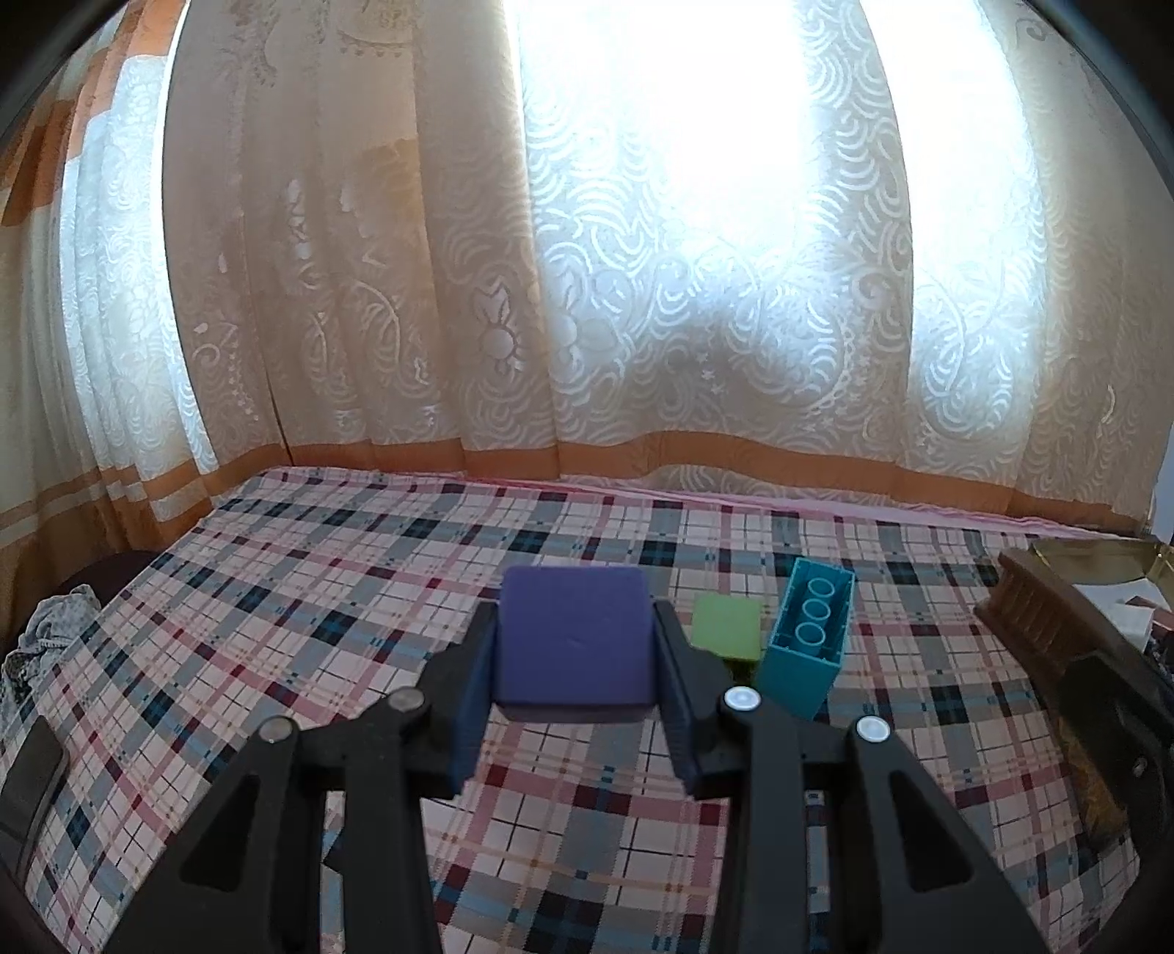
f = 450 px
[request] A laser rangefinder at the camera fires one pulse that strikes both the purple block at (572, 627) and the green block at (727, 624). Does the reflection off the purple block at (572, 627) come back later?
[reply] No
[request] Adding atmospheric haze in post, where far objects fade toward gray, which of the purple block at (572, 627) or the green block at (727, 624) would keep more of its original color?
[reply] The purple block
